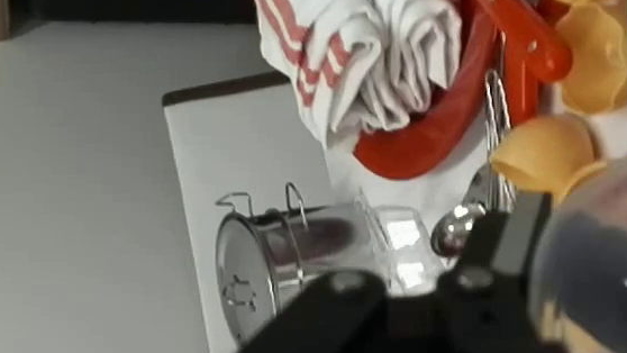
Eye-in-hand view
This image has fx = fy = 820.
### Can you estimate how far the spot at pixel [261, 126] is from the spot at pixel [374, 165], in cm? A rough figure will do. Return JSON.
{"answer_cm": 47}

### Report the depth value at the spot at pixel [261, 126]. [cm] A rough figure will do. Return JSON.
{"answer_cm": 97}

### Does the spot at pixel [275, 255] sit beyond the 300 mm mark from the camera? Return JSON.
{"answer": true}

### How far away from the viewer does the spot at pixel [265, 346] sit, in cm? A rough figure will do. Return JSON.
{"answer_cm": 11}

